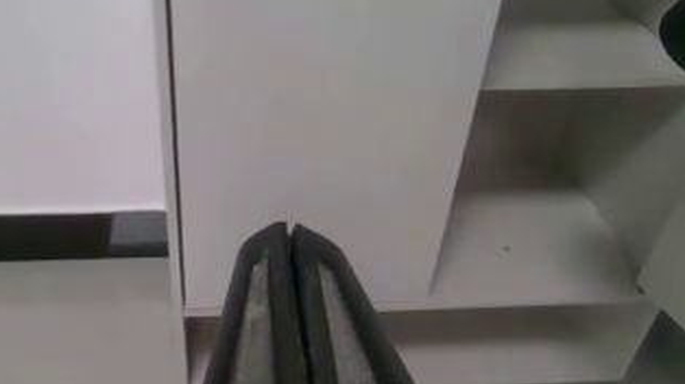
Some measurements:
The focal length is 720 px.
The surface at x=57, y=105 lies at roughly 69 cm from the camera.
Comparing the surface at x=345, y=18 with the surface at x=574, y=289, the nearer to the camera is the surface at x=345, y=18.
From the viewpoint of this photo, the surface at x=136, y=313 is 73 cm away.
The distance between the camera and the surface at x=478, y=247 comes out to 70 cm.
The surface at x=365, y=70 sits 49 cm from the camera.
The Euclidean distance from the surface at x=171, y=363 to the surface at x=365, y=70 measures 36 cm.
